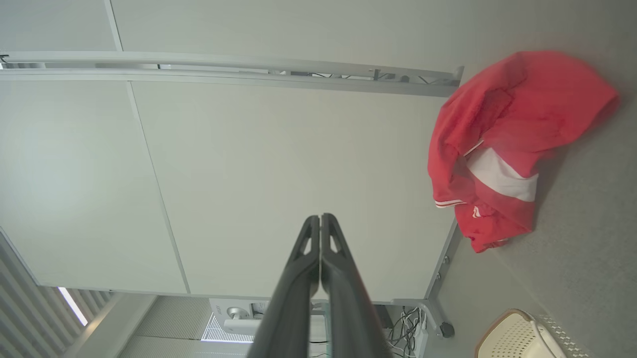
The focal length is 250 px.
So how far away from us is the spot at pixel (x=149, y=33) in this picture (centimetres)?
I'd estimate 64.1cm.
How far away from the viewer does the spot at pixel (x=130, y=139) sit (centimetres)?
It's about 76.1cm away.
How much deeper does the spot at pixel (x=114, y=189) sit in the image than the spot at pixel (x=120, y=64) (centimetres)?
Roughly 18.2cm farther from the camera.
